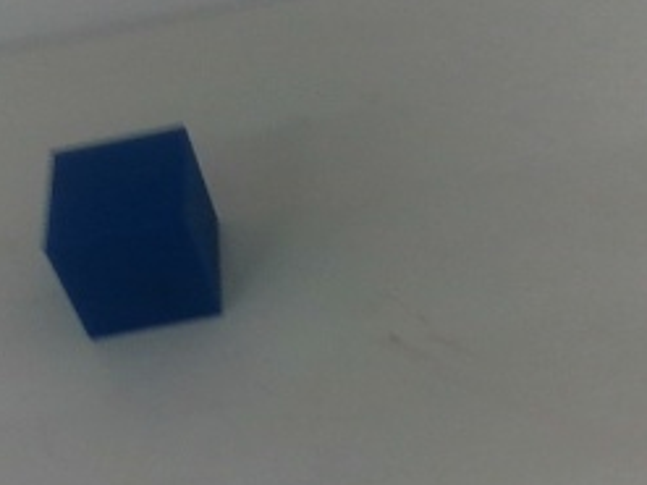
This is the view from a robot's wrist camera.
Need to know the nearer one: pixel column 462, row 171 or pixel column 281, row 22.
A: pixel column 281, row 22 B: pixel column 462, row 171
B
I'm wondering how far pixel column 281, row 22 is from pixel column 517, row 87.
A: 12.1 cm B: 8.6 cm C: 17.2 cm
A
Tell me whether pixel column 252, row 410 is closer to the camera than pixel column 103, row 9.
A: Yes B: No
A
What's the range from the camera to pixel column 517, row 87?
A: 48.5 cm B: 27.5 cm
A
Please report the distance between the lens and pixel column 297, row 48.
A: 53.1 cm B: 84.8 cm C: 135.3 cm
A
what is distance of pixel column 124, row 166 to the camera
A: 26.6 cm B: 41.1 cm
B
